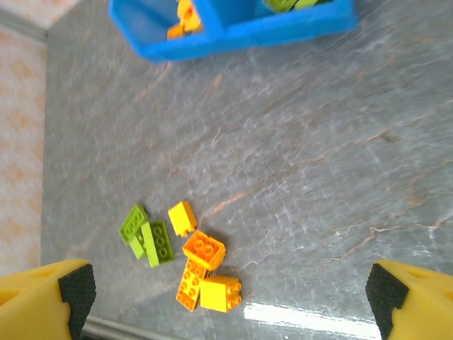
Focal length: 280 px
Query: To push the lime green plastic studded brick near (154, 233) away from the gripper, which side of it should your hand go on, right or left, as seen from the camera?
Result: right
Query: Pulling the lime green plastic studded brick near (154, 233) to centre it in the picture: is the leading edge its left or right side?
Result: right
